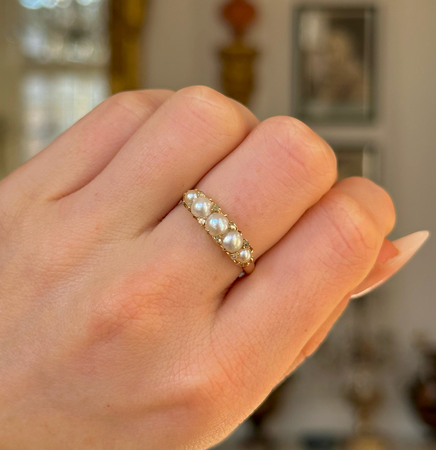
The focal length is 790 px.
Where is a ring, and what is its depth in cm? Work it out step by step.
Location: (219, 228)
Edge pixels: (188, 190), (254, 269)
Span in the image = √((254 - 188)² + (269 - 190)²) = 103 px
Physical span ≈ 1.8 cm
Distance = focal length · physical span / span in the image = 790 · 1.8 / 103 = 13.8 cm
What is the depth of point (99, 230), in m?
0.146
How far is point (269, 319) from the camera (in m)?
0.143
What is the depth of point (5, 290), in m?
0.151
